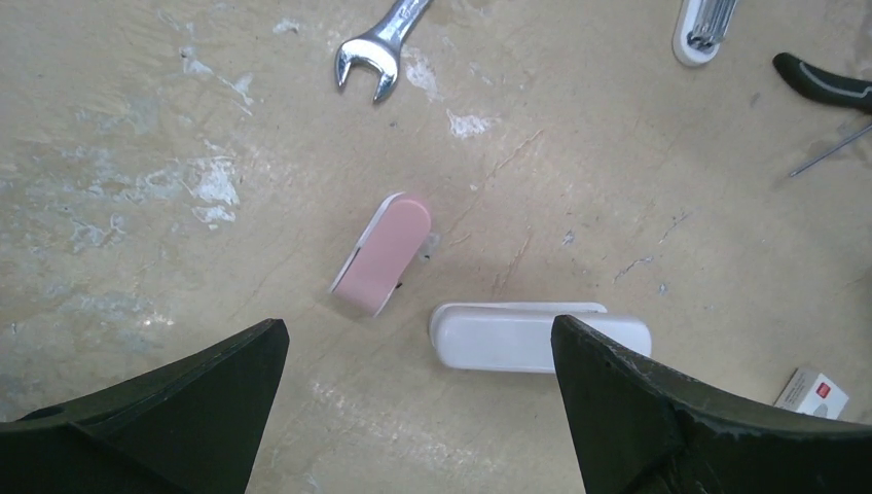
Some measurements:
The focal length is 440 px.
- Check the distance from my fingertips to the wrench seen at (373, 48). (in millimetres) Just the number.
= 156
